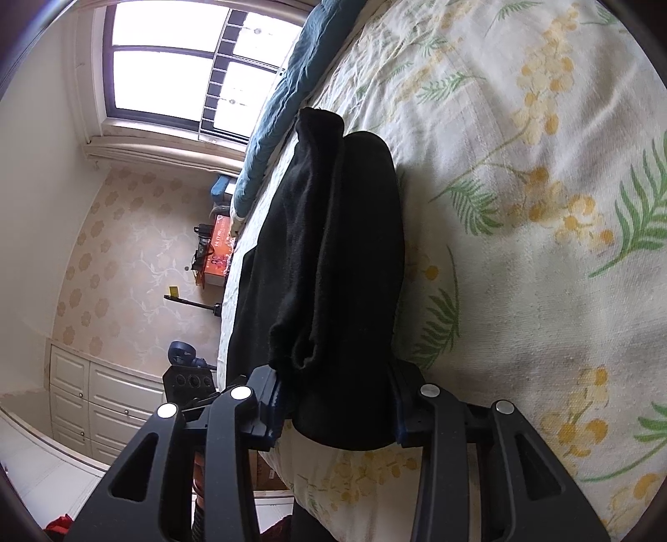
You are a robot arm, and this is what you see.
**Depth estimate for the spot at pixel <514, 447>, please.**
Roughly 0.04 m

**Need depth of the spot at pixel <176, 189> from the camera.**
Roughly 2.08 m

**depth of the spot at pixel <141, 348>**
Roughly 1.64 m

**Depth to the spot at pixel <148, 195>, please.**
Roughly 1.92 m

**What's the straight distance from the spot at pixel <171, 221> over to the spot at pixel <141, 348>?**
Roughly 1.20 m

**Which object lies further away from the lens, the spot at pixel <171, 221> or the spot at pixel <338, 491>?**
The spot at pixel <171, 221>

**What's the range from the camera to the spot at pixel <365, 459>?**
Roughly 0.12 m

